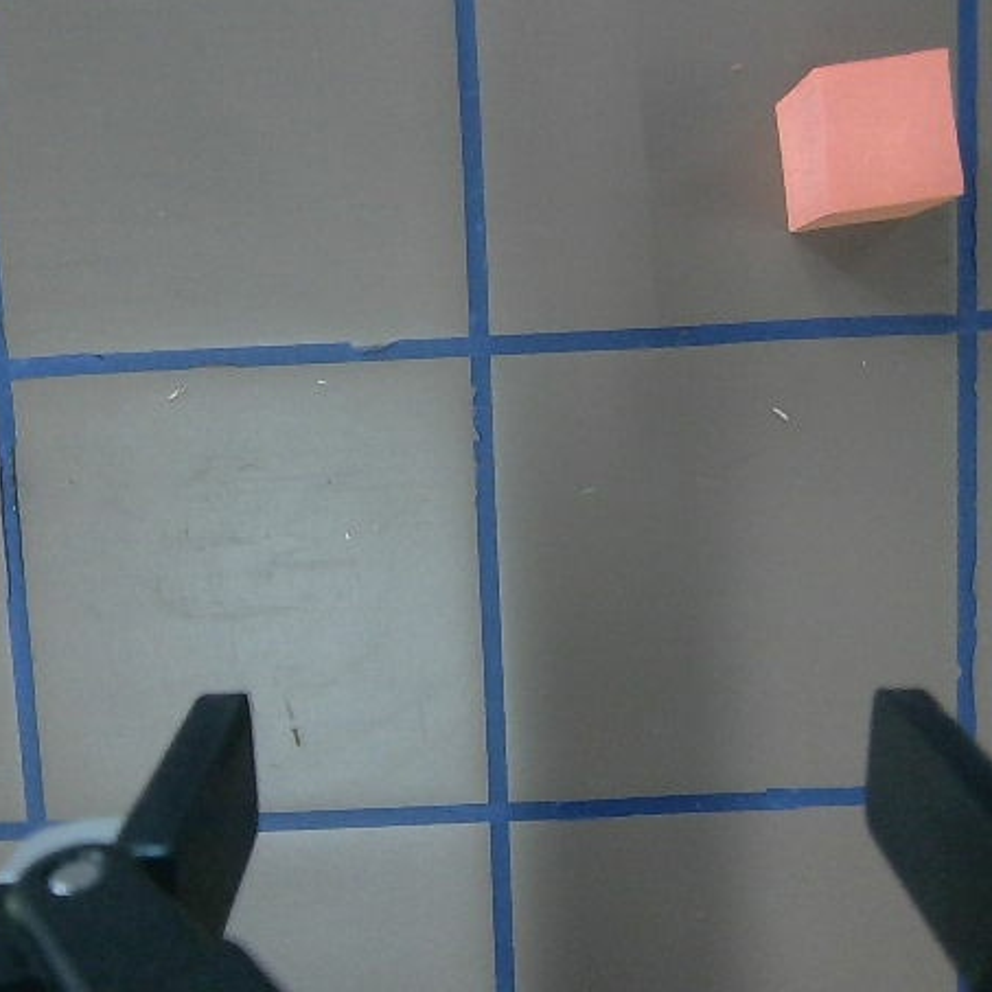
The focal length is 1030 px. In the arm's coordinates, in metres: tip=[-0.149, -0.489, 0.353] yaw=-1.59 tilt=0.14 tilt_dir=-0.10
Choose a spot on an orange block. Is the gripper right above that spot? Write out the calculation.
Orange block: at (870, 150)
Where the gripper would land: (518, 494)
Gap right in the picture ≈ 0.150 m
Gap up in the picture ≈ 0.152 m
Picture right, in the arm's axes = (cos(yaw), sin(yaw)) = (cos(-1.59), sin(-1.59)) = (-0.019, -1.000)
Picture up, in the arm's axes = (-sin(yaw), cos(yaw)) = (1.000, -0.019)
Move = gap right × picture right + gap up × picture up = 0.150 × (-0.019, -1.000) + 0.152 × (1.000, -0.019) = (0.149, -0.153) m
New position = tip + move = (-0.149, -0.489) + (0.149, -0.153) = (0.000, -0.642) m
Length of the move = √(0.149² + (-0.153)²) = 0.214 m
Lined up (within 0.02 m)? 0.214 ≥ 0.02, so no
